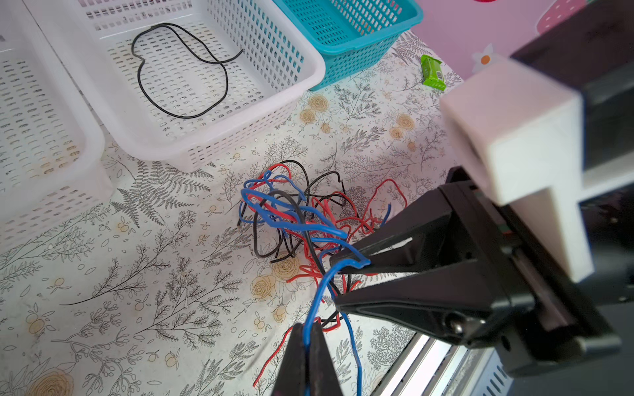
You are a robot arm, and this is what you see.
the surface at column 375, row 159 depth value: 395 millimetres.
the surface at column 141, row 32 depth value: 371 millimetres.
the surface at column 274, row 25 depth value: 325 millimetres.
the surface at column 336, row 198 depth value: 352 millimetres.
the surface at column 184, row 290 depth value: 270 millimetres.
